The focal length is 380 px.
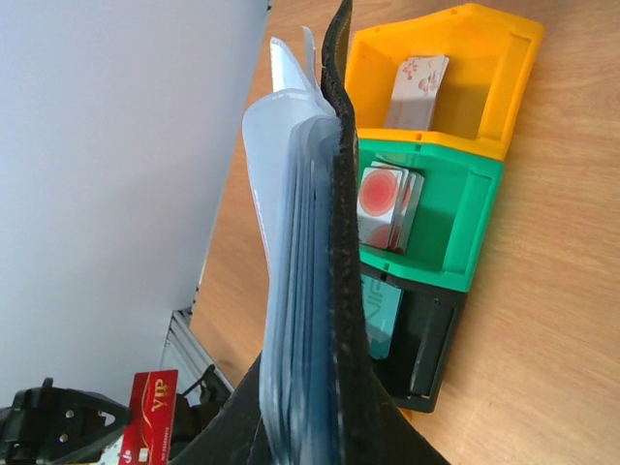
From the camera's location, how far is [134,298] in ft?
2.66

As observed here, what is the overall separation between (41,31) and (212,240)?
44.4 centimetres

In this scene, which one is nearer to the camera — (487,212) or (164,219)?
(487,212)

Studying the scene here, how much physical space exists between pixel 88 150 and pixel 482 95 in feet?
2.09

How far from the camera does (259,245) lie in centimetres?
65.6

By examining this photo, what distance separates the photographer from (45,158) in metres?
0.64

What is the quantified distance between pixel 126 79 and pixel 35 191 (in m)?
0.25

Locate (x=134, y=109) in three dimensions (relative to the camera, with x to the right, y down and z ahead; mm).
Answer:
(-320, -221, 698)

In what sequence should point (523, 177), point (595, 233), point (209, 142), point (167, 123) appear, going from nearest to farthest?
point (595, 233), point (523, 177), point (167, 123), point (209, 142)

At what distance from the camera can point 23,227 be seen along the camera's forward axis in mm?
650

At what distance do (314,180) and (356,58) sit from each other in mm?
392

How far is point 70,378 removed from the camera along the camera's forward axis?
78.5 cm

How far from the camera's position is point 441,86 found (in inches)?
16.48

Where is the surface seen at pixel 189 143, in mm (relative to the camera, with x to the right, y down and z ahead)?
(-241, -176, 779)

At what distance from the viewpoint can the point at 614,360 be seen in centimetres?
28.3

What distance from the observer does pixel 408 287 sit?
345 mm

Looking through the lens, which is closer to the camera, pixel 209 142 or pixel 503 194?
pixel 503 194
